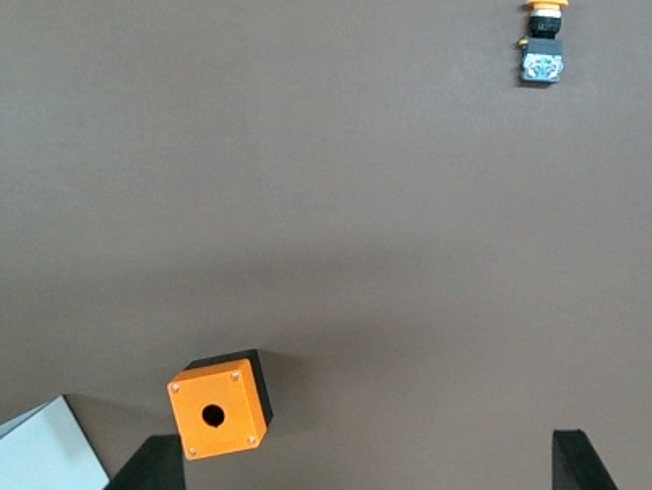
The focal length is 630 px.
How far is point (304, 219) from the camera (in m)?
0.627
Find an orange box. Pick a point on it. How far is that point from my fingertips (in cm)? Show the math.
Where the fingertips would meet: at (367, 443), depth ≈ 16.4 cm
Orange box: at (219, 395), depth ≈ 58.2 cm
Ahead = object depth - fingertip depth = 58.2 - 16.4 = 41.8 cm
Right of the fingertips ≈ -16.5 cm
Down from the fingertips ≈ 10.7 cm
Total distance = √(ahead² + right² + down²) = √(41.8² + (-16.5)² + 10.7²) = 46.2 cm
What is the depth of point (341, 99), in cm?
61.3
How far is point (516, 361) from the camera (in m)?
0.640
